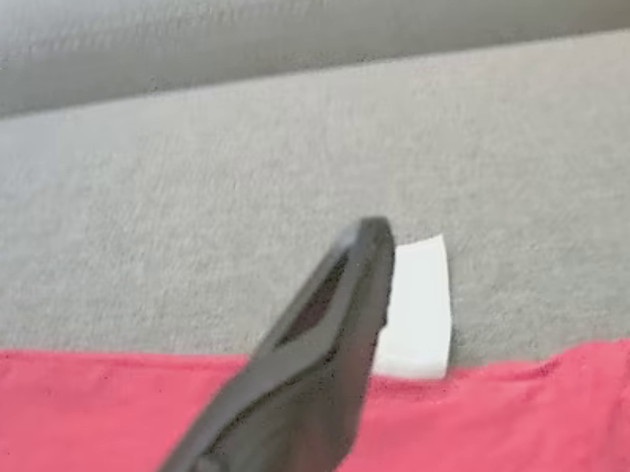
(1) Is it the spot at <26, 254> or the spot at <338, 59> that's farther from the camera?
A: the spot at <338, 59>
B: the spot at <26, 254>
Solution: A
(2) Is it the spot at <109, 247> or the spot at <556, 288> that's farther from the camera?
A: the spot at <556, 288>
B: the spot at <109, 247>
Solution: B
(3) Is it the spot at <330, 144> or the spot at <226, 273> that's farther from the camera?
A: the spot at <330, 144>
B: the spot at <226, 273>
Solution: A
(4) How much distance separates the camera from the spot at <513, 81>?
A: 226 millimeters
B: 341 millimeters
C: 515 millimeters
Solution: B
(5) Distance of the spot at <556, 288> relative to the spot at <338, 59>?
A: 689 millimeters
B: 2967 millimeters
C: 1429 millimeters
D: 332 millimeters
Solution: D
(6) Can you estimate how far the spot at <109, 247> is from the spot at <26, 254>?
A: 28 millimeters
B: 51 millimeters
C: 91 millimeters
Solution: A
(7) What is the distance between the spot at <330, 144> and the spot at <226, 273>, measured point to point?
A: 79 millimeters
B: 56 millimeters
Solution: A
